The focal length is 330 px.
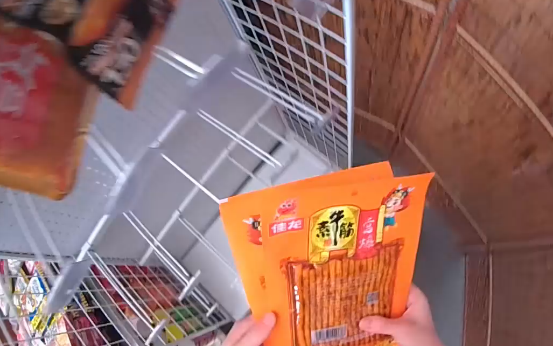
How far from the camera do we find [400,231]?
331 mm

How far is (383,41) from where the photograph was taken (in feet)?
2.403

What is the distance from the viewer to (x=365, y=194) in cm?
29.9

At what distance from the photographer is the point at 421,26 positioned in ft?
1.969

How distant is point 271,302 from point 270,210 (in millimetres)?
106

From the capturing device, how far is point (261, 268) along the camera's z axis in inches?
12.14

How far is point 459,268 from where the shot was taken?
1377 mm

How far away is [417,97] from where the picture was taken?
0.857 m

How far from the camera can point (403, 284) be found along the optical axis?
13.90 inches

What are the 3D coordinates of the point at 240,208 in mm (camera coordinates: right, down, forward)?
(-33, 32, 299)

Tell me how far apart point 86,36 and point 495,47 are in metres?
0.596

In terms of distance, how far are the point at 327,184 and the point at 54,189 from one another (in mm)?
278

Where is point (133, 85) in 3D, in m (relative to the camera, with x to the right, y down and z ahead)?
(-0.143, -0.091, 0.301)

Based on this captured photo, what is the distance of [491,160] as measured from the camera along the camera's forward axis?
0.704 m

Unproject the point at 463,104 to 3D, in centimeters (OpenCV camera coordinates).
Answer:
(42.3, -17.1, 66.5)
